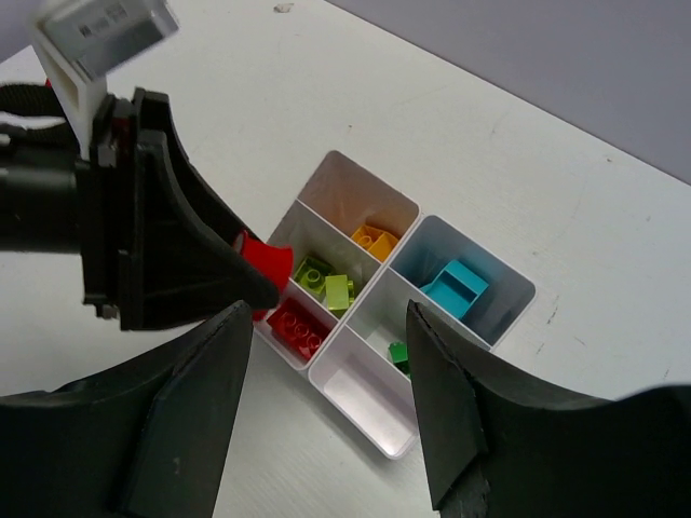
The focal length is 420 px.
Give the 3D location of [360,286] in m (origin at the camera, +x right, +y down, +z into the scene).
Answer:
(0.013, 0.020, 0.392)

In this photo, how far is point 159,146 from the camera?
175 millimetres

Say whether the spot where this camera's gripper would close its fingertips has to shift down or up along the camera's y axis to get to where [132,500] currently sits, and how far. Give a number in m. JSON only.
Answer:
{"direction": "down", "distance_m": 0.024}

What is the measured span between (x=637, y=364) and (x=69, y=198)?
454mm

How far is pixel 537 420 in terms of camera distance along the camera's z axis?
49mm

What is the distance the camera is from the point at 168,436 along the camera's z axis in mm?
83

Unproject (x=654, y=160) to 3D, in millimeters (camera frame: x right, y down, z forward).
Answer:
(345, -117, 466)

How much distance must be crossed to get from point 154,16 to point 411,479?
362 mm

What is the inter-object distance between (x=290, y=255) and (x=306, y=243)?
14.1cm

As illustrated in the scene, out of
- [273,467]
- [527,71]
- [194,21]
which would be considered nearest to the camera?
[273,467]

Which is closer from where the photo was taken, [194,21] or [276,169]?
[276,169]

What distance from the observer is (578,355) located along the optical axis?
0.39 meters

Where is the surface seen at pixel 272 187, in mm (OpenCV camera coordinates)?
(-86, -92, 497)

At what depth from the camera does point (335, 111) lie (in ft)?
1.77

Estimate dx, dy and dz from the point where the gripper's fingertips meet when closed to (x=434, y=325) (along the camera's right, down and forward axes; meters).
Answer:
(0.031, 0.000, -0.030)

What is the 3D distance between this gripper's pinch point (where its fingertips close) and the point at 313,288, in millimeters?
273

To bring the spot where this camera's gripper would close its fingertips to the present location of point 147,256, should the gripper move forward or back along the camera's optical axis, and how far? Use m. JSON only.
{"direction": "forward", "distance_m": 0.057}

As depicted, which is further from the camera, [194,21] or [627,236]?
[194,21]

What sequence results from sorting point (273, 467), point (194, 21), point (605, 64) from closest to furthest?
point (273, 467)
point (605, 64)
point (194, 21)

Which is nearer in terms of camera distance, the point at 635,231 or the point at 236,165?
the point at 635,231

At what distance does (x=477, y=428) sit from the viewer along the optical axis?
70 mm

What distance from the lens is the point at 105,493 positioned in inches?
2.56

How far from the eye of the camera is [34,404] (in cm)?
5.2

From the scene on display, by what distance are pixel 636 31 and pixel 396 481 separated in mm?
464

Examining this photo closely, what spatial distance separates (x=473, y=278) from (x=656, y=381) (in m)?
0.22

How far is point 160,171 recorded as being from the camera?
0.18m

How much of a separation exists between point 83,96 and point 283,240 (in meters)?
0.22
